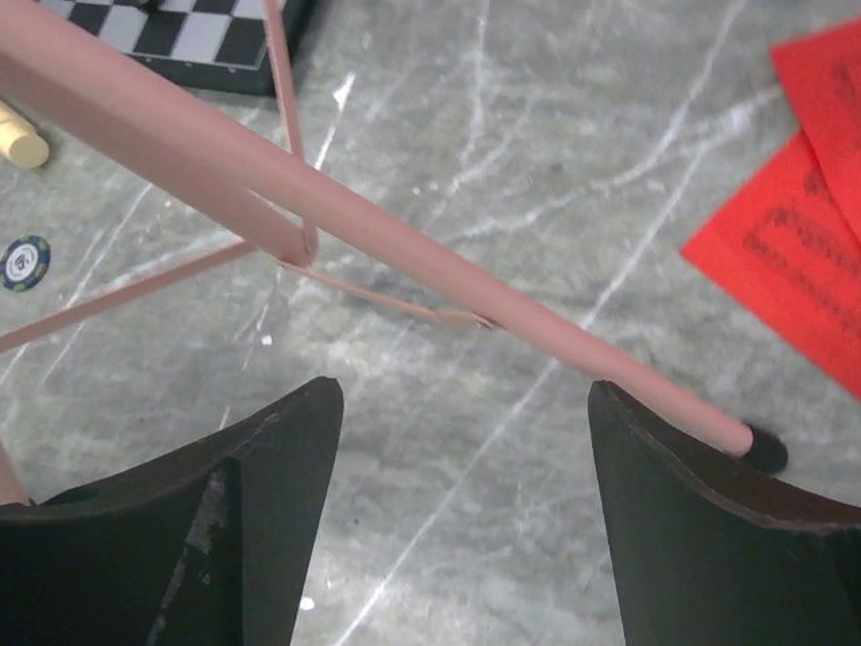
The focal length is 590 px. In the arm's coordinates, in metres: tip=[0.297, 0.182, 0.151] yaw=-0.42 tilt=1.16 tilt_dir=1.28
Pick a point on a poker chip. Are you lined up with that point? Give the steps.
Poker chip: at (24, 263)
Going straight down, the gripper lands at: (554, 437)
Error right in the image ≈ -0.357 m
Error up in the image ≈ 0.121 m
Image right, in the arm's axes = (cos(yaw), sin(yaw)) = (cos(-0.42), sin(-0.42)) = (0.913, -0.408)
Image up, in the arm's axes = (-sin(yaw), cos(yaw)) = (0.408, 0.913)
Move = error right × image right + error up × image up = -0.357 × (0.913, -0.408) + 0.121 × (0.408, 0.913) = (-0.277, 0.256) m
Goal = tip + move = (0.297, 0.182) + (-0.277, 0.256) = (0.020, 0.438) m
Distance to move = √((-0.277)² + 0.256²) = 0.377 m
Lined up (within 0.02 m)? 0.377 ≥ 0.02, so no
